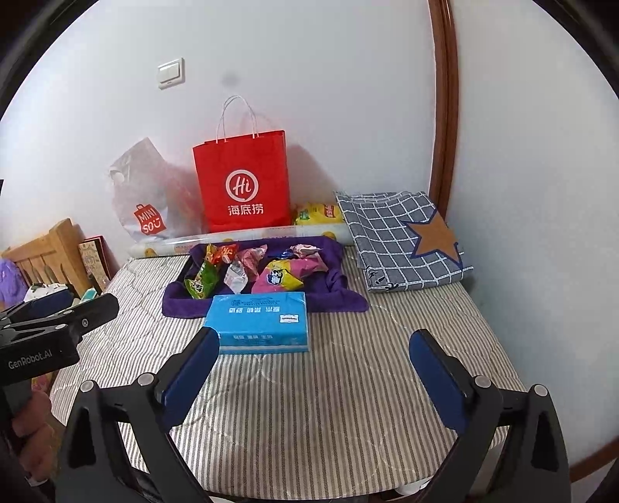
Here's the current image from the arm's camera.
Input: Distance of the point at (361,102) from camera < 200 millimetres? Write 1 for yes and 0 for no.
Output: 0
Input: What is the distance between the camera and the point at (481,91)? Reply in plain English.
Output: Its depth is about 369 millimetres.
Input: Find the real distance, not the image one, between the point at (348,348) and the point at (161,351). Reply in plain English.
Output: About 324 millimetres.
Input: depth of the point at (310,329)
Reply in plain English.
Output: It's roughly 388 millimetres from the lens.
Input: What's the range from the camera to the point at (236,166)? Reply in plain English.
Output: Maybe 513 millimetres.
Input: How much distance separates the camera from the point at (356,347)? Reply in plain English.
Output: Depth: 356 millimetres.
